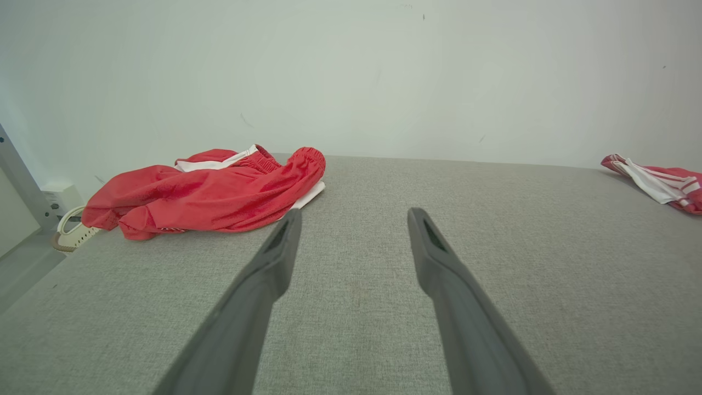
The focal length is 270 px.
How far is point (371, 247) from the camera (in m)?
0.260
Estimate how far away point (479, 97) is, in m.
0.569
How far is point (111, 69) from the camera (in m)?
0.570
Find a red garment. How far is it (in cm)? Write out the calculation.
Position in the image: (157, 199)
Opposite edges: (81, 221), (322, 174)
Apparent size = sqrt((322 - 81)**2 + (221 - 174)**2) = 246 px
Real size ~ 29.2 cm
Distance = focal length * real size / apparent size = 270 * 29.2 / 246 = 32.0 cm
